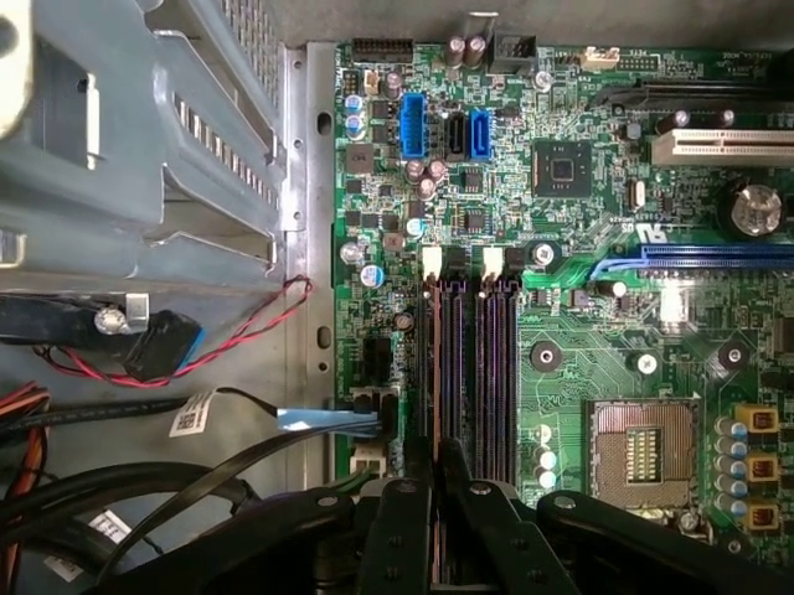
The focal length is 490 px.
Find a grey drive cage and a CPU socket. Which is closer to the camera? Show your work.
Grey drive cage: at (123, 148), depth ~ 6.6 cm
CPU socket: at (639, 451), depth ~ 18.9 cm
Comparison: 6.6 < 18.9
Closer: grey drive cage
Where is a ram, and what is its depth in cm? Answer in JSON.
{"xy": [433, 372], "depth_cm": 17.8}
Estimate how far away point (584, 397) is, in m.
0.188
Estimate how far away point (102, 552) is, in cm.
16.0
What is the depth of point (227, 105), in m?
0.116
